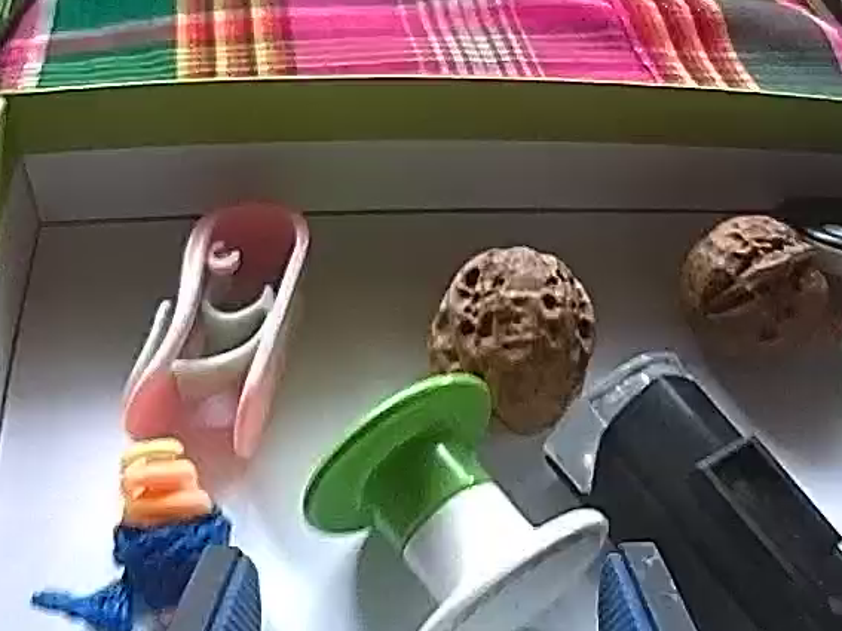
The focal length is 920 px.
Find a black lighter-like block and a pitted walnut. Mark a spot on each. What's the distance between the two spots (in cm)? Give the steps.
Black lighter-like block: at (741, 530), depth ≈ 12.8 cm
Pitted walnut: at (511, 334), depth ≈ 14.4 cm
Difference across the image ≈ 4.4 cm
Depth difference = 14.4 - 12.8 = 1.6 cm
Total distance = √(difference across the image² + depth difference²) = √(4.4² + 1.6²) = 4.7 cm
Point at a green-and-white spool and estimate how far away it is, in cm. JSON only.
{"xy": [452, 523], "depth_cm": 12.2}
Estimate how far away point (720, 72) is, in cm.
24.8
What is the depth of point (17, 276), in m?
0.162
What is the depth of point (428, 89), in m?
0.168
